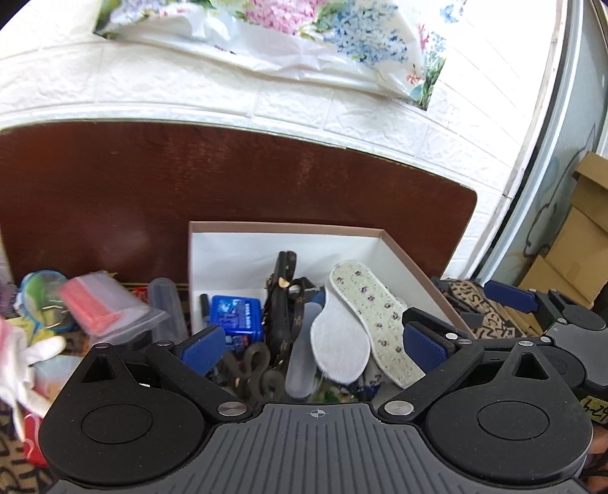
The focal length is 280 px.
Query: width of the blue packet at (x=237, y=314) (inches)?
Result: approx. 2 inches
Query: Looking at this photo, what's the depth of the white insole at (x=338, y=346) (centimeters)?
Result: approx. 30 centimeters
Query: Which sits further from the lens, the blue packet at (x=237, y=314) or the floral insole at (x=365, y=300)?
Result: the floral insole
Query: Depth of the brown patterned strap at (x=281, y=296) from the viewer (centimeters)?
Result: approx. 31 centimeters
